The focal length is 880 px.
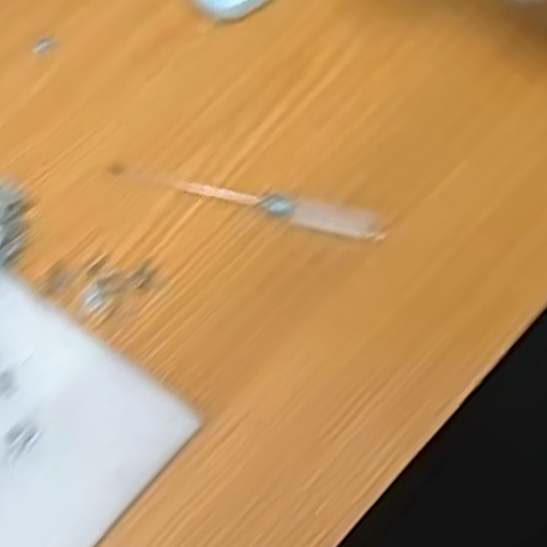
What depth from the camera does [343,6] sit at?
393mm

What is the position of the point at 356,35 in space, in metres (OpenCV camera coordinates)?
(0.036, -0.106, 0.393)

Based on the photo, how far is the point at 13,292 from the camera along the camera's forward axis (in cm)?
34.6

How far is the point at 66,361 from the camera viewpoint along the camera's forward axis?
0.336 m

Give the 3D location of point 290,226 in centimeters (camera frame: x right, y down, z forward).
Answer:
(0.6, -2.0, 37.2)

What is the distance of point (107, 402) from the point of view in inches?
13.12

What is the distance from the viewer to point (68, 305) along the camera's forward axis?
13.68 inches

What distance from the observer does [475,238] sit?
38.3 centimetres

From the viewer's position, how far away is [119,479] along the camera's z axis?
1.068ft

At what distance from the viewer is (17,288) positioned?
347 millimetres

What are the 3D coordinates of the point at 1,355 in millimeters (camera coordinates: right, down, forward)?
(-106, 32, 333)

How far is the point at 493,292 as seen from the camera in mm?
379
